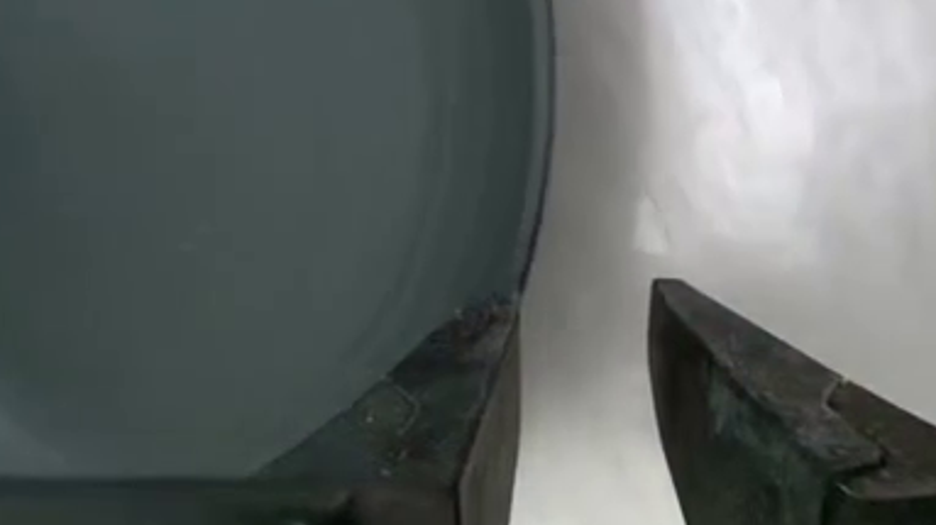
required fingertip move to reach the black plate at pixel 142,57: Left by 84 mm / up by 27 mm / forward by 59 mm.
